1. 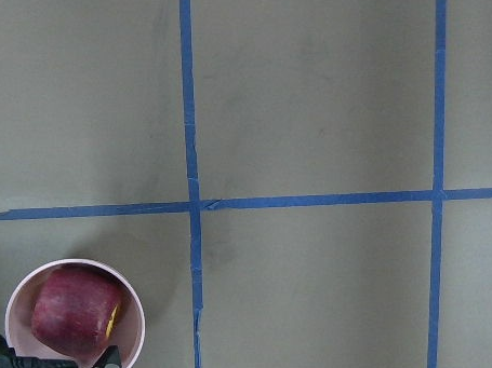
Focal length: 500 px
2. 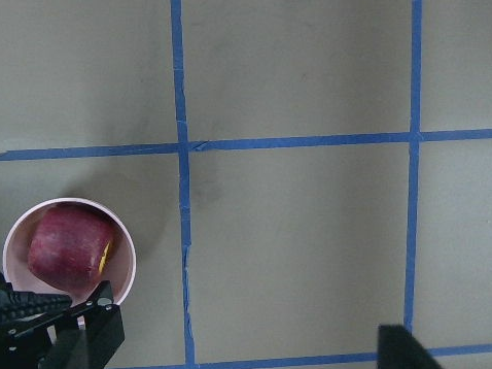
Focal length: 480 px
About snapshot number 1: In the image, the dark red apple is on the left.
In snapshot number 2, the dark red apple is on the left.
